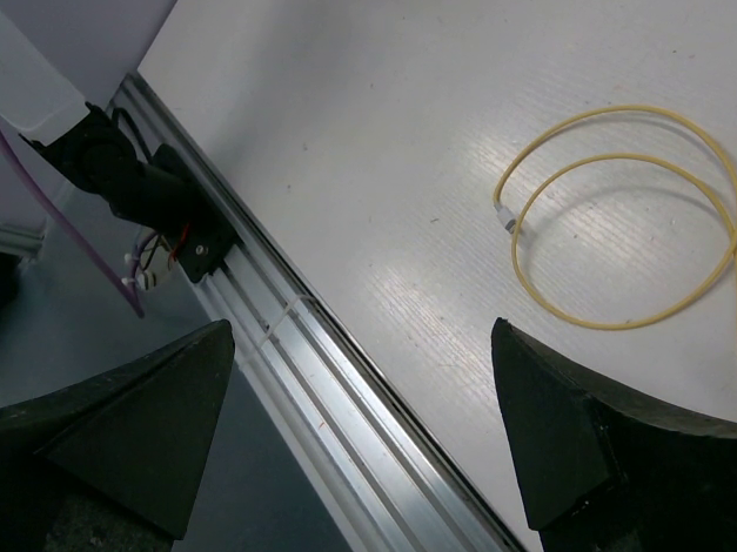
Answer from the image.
The aluminium rail at (308, 371) is how far from point (21, 411)?

About 303 mm

Distance of point (451, 388) from the lens?

About 309 mm

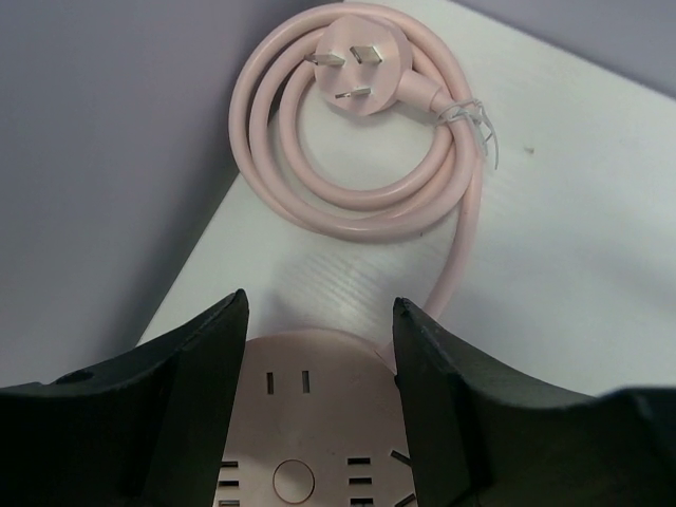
The plug at (354, 63) is how far from the round pink socket block at (306, 421)?

About 136 mm

Distance of the round pink socket block at (306, 421) from the lens?

About 135 mm

